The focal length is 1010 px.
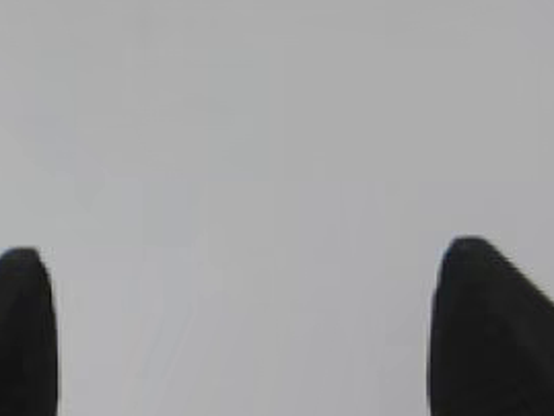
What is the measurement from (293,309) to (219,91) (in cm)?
10.5

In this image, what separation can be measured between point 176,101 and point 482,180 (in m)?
0.129

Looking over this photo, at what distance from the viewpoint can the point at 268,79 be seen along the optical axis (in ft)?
1.391

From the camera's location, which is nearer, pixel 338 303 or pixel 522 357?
pixel 522 357

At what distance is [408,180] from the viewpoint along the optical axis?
0.395 m

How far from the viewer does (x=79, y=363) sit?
359 millimetres

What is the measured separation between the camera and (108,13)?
0.447 metres

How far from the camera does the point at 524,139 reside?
40.5 cm

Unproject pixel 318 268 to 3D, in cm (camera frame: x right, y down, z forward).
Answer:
(1.5, 2.2, 37.6)

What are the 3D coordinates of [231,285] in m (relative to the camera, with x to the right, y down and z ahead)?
(-0.017, 0.028, 0.373)

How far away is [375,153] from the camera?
402mm

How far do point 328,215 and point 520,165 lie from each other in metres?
0.078

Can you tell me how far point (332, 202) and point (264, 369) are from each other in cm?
7.2

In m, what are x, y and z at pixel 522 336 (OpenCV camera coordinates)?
(0.023, 0.012, 0.096)

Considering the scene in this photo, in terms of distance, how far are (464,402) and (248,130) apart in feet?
1.004

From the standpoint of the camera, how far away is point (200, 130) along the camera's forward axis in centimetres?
41.0

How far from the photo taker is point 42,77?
16.85 inches

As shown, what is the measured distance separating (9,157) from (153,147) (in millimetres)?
58

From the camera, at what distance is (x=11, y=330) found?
0.101 metres
